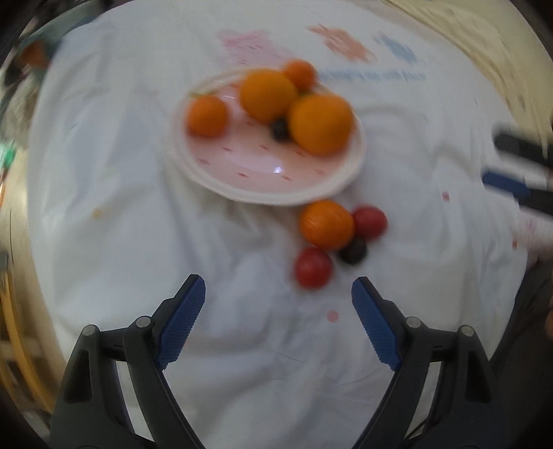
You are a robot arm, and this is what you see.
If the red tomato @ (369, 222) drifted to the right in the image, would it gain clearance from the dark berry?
Yes
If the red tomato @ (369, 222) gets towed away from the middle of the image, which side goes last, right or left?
Left
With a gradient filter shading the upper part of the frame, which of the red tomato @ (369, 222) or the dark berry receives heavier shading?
The dark berry
